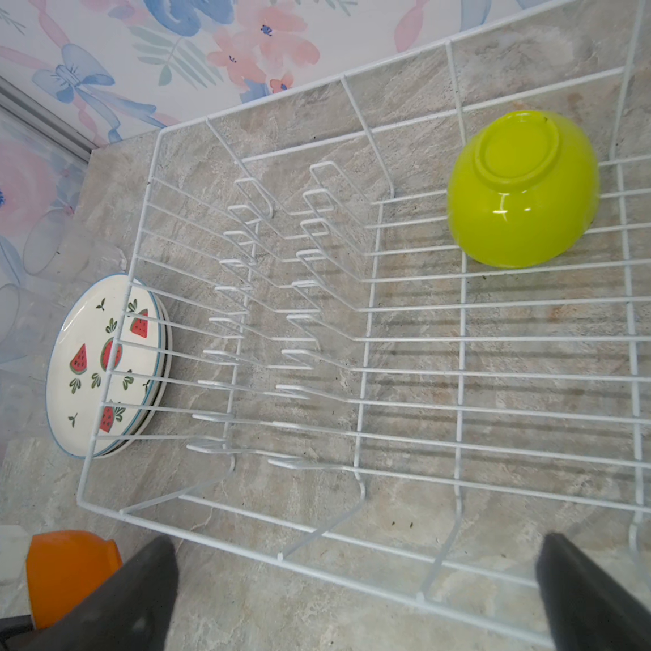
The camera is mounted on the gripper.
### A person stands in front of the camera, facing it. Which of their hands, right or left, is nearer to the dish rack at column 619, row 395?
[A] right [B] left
[B]

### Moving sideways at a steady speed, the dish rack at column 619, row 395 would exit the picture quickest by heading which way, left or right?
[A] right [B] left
[A]

